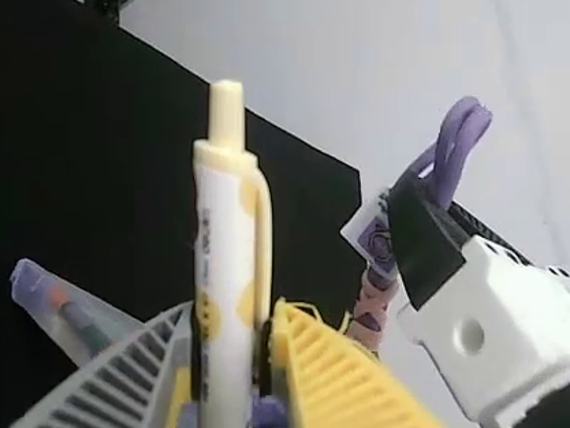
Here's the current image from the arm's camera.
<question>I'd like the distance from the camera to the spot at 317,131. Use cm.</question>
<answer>In camera coordinates, the spot at 317,131 has a depth of 92.1 centimetres.</answer>
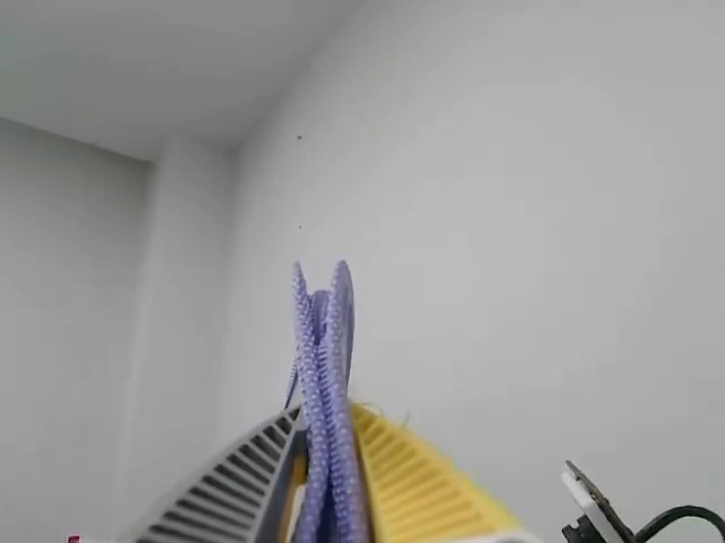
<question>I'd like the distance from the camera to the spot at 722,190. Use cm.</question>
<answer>In camera coordinates, the spot at 722,190 has a depth of 41.2 centimetres.</answer>
